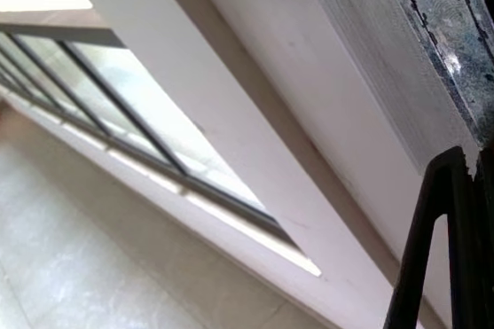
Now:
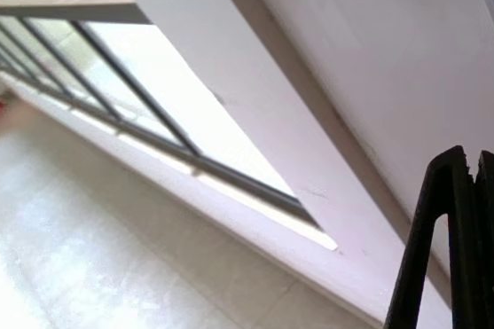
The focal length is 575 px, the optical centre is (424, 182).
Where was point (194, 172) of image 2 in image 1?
[182, 191]
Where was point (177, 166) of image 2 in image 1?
[165, 184]
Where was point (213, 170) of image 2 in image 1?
[200, 190]
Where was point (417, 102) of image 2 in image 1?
[390, 143]
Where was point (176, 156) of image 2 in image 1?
[164, 174]
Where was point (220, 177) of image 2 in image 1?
[207, 197]
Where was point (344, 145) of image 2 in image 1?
[322, 179]
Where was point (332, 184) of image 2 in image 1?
[311, 215]
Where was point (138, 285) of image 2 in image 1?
[126, 302]
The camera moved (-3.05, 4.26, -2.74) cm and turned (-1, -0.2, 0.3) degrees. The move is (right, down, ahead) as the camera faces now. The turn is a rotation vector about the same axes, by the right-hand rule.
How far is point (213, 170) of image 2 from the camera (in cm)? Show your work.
Match in image 1: (200, 190)
Lens distortion: small
Without the rotation = (200, 190) rotated by (1, 0.2, -0.3) degrees = (202, 181)
Parallax in x = 202 − 213 = -11 px
Pixels from centre = 202 − 424 = -222 px
Depth = (focal length × move right − pixels from centre × move ahead) ÷ parallax = (575 × (-3.05) − (-222) × (-2.74)) ÷ (-11) = (-1753.75 − 608.28) ÷ (-11) = -2362.03 ÷ (-11) = 214.7 cm
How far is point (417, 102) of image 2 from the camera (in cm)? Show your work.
Match in image 1: (390, 143)
Lens distortion: small
Without the rotation = (390, 143) rotated by (1, 0.2, -0.3) degrees = (392, 133)
Parallax in y = 133 − 102 = 31 px
Pixels from centre = 133 − 182 = -49 px
Depth = (focal length × move down − pixels from centre × move ahead) ÷ parallax = (575 × 4.26 − (-49) × (-2.74)) ÷ 31 = (2449.5 − 134.26) ÷ 31 = 2315.24 ÷ 31 = 74.7 cm
